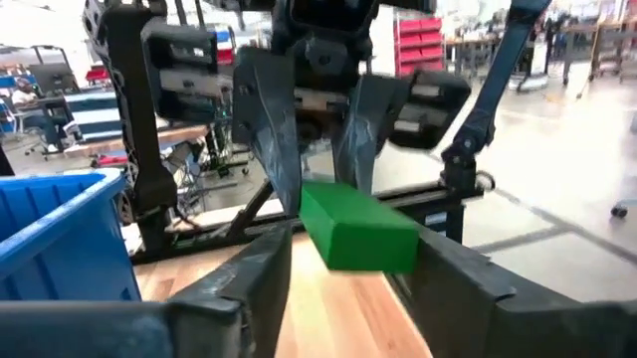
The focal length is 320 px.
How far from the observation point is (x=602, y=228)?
1.724m

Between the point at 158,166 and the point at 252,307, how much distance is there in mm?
538

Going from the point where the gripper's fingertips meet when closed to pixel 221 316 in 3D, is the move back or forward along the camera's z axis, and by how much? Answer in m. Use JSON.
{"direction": "back", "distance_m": 0.061}

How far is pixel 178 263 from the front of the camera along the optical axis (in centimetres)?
56.2

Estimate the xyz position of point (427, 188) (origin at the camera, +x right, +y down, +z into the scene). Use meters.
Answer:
(0.224, 0.014, 0.679)

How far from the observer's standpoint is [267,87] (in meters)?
0.158

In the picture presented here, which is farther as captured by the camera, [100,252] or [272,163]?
[100,252]

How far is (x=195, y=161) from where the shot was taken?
286.8 centimetres

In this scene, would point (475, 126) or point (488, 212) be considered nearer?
point (475, 126)

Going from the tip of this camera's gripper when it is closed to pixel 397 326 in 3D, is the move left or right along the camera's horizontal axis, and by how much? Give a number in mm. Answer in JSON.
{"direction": "right", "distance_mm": 81}

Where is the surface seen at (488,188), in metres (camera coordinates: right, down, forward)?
(0.346, 0.013, 0.663)

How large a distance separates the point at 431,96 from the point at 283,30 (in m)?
0.095

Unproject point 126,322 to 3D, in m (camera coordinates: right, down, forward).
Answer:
(-0.021, 0.016, 0.035)

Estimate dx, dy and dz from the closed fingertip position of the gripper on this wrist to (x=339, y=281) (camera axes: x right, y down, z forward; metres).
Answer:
(0.017, 0.126, 0.358)

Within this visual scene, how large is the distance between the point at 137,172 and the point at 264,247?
1.661 ft

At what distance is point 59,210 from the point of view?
30.6 centimetres

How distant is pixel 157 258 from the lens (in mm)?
578

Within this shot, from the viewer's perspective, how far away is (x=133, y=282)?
0.437m

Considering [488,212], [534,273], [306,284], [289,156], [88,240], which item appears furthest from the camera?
[488,212]

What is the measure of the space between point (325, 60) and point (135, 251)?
21.54 inches

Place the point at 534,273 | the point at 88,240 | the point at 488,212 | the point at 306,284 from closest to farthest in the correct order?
the point at 88,240, the point at 306,284, the point at 534,273, the point at 488,212

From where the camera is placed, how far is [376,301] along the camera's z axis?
1.386 ft

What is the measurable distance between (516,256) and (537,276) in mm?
161

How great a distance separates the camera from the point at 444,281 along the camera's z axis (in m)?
0.077

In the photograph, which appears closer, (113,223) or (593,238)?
(113,223)

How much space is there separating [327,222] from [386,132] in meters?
0.105

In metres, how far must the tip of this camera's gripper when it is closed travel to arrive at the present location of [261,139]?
0.073
